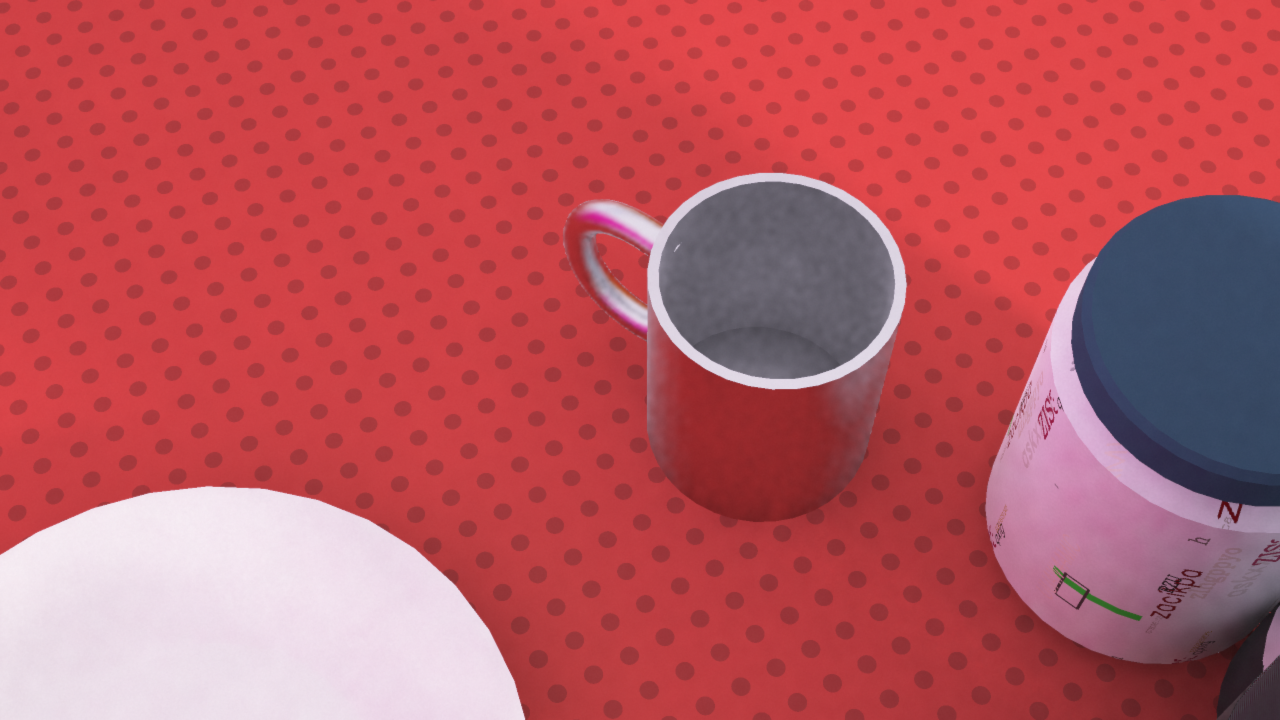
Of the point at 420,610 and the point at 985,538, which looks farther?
the point at 985,538

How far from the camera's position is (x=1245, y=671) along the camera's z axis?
1.451ft

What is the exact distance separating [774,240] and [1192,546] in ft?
0.491

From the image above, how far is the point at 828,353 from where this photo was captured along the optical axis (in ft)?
1.695

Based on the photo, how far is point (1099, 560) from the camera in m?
0.424

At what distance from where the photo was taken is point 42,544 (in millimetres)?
464

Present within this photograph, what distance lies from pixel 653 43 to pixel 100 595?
270mm

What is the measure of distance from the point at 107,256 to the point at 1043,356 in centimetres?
30.7

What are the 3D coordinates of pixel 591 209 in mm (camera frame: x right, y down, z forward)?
(-14, -43, 467)

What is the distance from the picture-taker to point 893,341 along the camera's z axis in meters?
0.439

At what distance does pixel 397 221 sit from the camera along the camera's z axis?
548 mm

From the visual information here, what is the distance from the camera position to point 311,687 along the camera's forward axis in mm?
461

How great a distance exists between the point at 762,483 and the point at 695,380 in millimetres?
51

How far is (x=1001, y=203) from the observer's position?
551mm

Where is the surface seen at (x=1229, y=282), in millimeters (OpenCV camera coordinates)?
(144, -19, 397)

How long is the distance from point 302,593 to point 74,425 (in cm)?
10.1

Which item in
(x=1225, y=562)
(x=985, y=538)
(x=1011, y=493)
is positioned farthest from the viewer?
(x=985, y=538)

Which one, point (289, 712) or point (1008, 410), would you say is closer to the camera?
point (289, 712)

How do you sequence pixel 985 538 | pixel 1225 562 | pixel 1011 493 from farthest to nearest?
1. pixel 985 538
2. pixel 1011 493
3. pixel 1225 562

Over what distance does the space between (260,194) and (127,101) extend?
0.215ft

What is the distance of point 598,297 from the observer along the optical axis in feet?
1.641

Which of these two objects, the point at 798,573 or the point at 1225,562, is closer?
the point at 1225,562

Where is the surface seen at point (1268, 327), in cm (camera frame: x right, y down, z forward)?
(15.1, -0.8, 39.0)
